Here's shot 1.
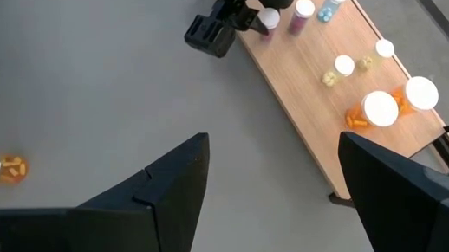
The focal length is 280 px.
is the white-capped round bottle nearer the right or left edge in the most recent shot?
right
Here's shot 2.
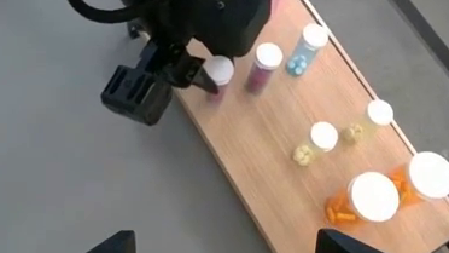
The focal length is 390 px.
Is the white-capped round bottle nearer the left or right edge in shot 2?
right
